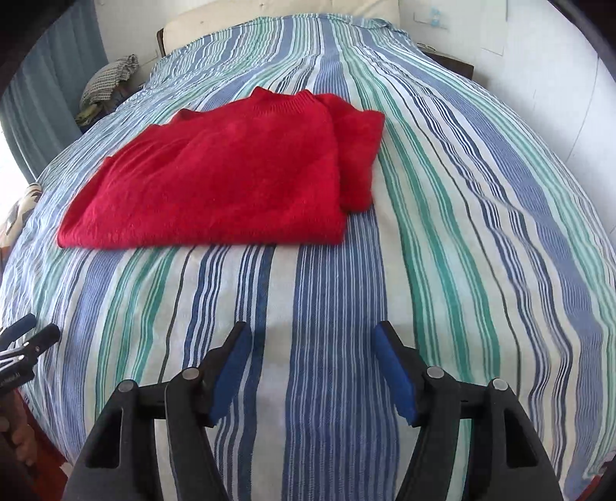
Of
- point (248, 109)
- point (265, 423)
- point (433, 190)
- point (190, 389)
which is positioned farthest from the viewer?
point (248, 109)

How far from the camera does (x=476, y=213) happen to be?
15.1cm

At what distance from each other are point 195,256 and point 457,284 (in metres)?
0.169

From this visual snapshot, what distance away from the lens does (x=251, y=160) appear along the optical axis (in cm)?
17.5

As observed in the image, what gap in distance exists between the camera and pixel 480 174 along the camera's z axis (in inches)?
6.84

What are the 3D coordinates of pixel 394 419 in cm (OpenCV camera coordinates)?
(4.1, 7.4, 9.3)

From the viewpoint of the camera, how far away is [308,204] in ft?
0.486

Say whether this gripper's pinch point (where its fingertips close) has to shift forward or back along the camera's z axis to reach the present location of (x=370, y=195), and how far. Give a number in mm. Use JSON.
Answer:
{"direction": "forward", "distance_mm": 29}

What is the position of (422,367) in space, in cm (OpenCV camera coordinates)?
(4.2, 3.7, 7.5)

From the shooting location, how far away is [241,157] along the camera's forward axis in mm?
177

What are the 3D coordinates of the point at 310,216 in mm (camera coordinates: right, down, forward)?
(0, -31, 143)

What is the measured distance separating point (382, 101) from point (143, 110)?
0.734 meters

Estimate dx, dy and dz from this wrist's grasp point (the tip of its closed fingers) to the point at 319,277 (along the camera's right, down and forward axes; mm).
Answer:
(4, -30, 5)

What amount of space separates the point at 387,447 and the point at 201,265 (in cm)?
14.9

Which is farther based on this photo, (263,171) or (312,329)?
(263,171)

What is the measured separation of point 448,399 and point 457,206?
0.149 m

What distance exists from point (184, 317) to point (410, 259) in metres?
0.141

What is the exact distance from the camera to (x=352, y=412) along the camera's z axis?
0.320ft

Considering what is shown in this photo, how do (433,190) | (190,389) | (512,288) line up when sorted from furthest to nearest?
1. (433,190)
2. (512,288)
3. (190,389)

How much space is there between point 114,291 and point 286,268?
0.136 meters

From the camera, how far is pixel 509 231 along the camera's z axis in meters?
0.141

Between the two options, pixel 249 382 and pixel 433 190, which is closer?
pixel 249 382

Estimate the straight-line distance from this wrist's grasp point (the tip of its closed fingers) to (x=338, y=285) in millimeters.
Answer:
30

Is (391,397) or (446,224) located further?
(446,224)

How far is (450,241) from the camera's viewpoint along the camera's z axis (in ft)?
0.463

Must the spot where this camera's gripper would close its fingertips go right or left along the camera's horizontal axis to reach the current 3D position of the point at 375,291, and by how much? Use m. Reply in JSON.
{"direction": "right", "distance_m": 0.036}

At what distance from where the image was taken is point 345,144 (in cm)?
18.1
